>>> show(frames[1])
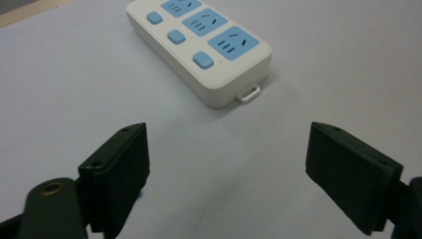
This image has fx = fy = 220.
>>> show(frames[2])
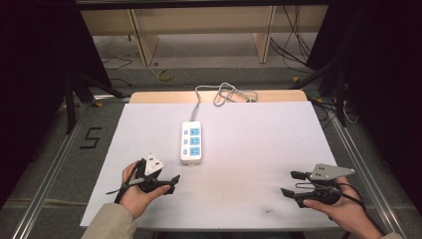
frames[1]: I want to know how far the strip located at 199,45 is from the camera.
19.2 centimeters

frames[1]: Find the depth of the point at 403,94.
18.5 centimeters

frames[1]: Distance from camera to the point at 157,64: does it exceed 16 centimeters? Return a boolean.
True

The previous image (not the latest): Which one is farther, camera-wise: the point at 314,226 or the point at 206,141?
The point at 206,141

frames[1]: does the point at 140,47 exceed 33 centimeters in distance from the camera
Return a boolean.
False

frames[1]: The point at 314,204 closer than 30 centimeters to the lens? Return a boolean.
True

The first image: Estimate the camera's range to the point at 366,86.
19.3 centimeters

